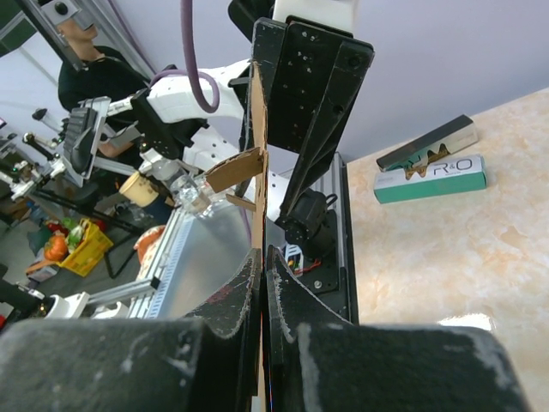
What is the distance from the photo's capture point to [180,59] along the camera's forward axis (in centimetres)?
73.4

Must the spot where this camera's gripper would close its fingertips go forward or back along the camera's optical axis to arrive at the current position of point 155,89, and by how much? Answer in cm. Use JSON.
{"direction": "forward", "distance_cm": 33.6}

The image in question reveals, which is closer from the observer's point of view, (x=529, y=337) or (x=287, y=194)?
(x=287, y=194)

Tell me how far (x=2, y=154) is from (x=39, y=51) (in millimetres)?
1147

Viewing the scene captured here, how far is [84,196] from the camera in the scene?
9.147ft

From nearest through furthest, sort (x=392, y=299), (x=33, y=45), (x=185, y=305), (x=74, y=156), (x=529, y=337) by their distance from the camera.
1. (x=529, y=337)
2. (x=392, y=299)
3. (x=74, y=156)
4. (x=185, y=305)
5. (x=33, y=45)

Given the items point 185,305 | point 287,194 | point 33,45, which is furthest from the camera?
point 33,45

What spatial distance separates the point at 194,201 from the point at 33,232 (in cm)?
374.3

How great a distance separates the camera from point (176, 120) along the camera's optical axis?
0.50 metres

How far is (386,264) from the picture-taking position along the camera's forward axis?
57.2cm

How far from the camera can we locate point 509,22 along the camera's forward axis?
0.62 meters

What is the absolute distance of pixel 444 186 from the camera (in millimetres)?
591

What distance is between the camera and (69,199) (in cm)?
288.6

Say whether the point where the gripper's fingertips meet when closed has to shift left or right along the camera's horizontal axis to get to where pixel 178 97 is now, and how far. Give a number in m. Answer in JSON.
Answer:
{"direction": "left", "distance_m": 0.129}

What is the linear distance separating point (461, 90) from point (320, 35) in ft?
2.10

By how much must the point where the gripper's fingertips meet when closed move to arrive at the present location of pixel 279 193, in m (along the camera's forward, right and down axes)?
(0.406, 0.012, -0.045)

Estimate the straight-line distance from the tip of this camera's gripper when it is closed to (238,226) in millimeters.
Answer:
731

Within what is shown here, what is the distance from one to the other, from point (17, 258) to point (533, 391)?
15.318 feet

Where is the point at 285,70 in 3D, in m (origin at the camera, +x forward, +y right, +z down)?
(0.242, 0.008, -0.100)

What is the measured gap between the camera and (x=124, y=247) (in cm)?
304.9

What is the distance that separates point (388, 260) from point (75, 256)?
3147 mm

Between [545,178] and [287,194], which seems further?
[545,178]

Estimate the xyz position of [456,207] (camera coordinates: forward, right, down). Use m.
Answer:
(0.574, 0.313, -0.003)

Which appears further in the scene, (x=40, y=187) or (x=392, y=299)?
(x=40, y=187)

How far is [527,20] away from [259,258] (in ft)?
2.56

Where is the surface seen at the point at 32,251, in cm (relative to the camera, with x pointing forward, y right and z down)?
(379.7, -276.7, 49.2)

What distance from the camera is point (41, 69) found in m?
3.27
